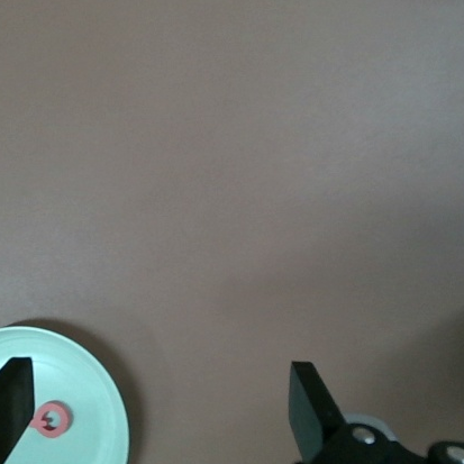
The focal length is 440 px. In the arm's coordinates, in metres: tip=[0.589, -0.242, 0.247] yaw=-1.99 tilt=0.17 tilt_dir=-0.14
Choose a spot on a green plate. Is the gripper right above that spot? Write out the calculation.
Green plate: pixel (90, 454)
Where the gripper would land: (192, 302)
Offset right in the picture ~ -0.098 m
Offset up in the picture ~ -0.140 m
Picture right, in the arm's axes = (cos(yaw), sin(yaw)) = (cos(-1.99), sin(-1.99)) = (-0.407, -0.913)
Picture up, in the arm's axes = (-sin(yaw), cos(yaw)) = (0.913, -0.407)
Move = offset right * picture right + offset up * picture up = -0.098 * (-0.407, -0.913) + (-0.140) * (0.913, -0.407) = (-0.088, 0.146) m
Goal = tip + move = (0.589, -0.242) + (-0.088, 0.146) = (0.501, -0.096) m
Length of the move = sqrt((-0.088)**2 + 0.146**2) = 0.170 m
Lined up (within 0.02 m)? 0.170 >= 0.02, so no
